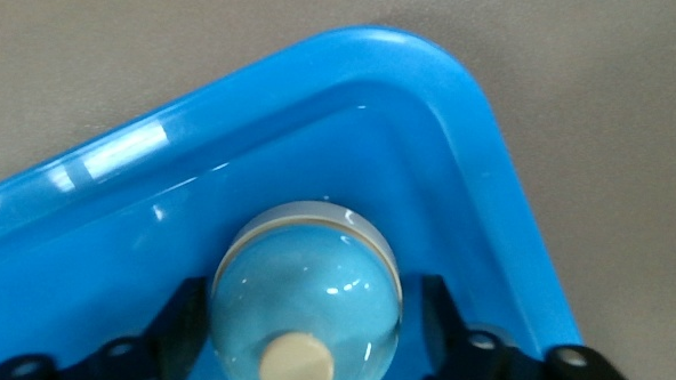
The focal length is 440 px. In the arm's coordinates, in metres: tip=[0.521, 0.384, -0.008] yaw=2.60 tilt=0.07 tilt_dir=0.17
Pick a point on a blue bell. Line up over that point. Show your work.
Blue bell: pixel (306, 299)
Going straight down, the gripper lands at: (313, 290)
Error right in the image ~ 0.003 m
Error up in the image ~ 0.023 m, ignoring height (the point only appears below the landing spot because of the viewpoint)
Image right, in the arm's axes = (cos(yaw), sin(yaw)) = (cos(2.60), sin(2.60)) = (-0.857, 0.516)
Image up, in the arm's axes = (-sin(yaw), cos(yaw)) = (-0.516, -0.857)
Move = error right * image right + error up * image up = 0.003 * (-0.857, 0.516) + 0.023 * (-0.516, -0.857) = (-0.014, -0.018) m
New position = tip + move = (0.521, 0.384) + (-0.014, -0.018) = (0.507, 0.366) m
Distance to move = sqrt((-0.014)**2 + (-0.018)**2) = 0.023 m
Lined up before the move (within 0.02 m)? 0.023 >= 0.02, so no
